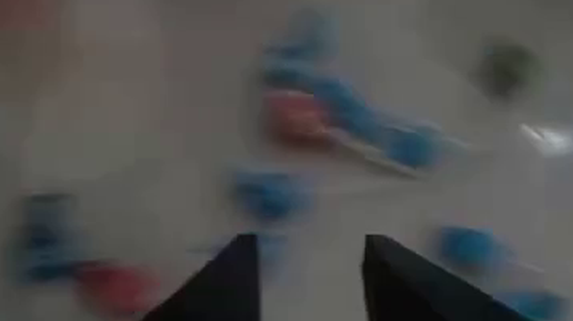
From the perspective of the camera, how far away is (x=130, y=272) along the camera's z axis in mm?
221

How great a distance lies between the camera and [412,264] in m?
0.090

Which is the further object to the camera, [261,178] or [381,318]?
[261,178]

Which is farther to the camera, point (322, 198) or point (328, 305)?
point (322, 198)

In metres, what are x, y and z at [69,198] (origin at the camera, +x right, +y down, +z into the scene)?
(-0.102, 0.018, 0.241)

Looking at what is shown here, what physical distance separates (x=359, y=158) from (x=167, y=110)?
0.109 m

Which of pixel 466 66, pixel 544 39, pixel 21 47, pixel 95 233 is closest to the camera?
pixel 95 233

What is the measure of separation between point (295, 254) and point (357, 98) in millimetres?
101

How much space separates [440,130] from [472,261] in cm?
8.8

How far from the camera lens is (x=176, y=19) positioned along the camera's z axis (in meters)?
0.326

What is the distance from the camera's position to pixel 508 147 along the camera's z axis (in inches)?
12.54

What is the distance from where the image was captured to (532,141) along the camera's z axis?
0.326m

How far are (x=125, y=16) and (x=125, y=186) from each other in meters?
0.124

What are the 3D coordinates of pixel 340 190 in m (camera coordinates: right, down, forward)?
(0.028, 0.016, 0.275)

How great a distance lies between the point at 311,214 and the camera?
26.3cm

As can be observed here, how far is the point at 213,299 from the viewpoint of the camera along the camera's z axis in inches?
2.91

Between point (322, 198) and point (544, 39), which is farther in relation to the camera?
point (544, 39)

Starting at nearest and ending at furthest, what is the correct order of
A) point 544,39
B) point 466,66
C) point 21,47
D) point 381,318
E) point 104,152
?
1. point 381,318
2. point 104,152
3. point 21,47
4. point 466,66
5. point 544,39

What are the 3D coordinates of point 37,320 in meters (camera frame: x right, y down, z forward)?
(-0.102, 0.066, 0.207)

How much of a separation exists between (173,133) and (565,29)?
31.5 cm

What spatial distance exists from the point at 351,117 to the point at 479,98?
103 millimetres

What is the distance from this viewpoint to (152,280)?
0.224 metres

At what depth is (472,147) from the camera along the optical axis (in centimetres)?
31.3
